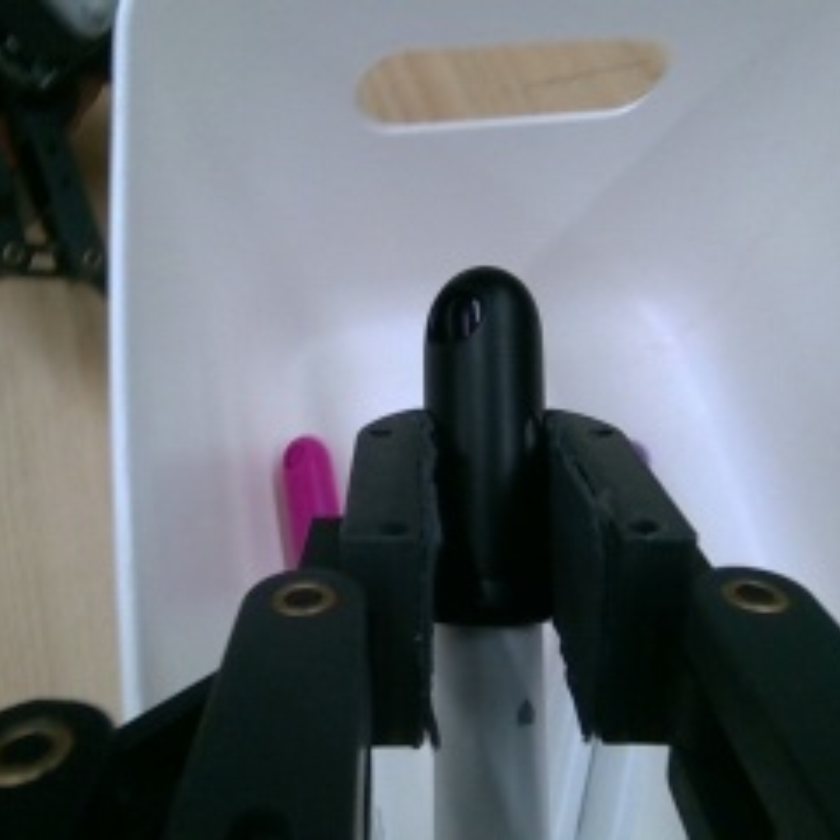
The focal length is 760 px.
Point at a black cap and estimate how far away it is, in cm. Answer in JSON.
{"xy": [488, 376], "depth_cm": 9.6}
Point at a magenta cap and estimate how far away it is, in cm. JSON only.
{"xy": [306, 491], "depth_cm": 23.1}
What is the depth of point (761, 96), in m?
0.205
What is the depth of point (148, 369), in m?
0.118
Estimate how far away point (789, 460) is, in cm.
24.5
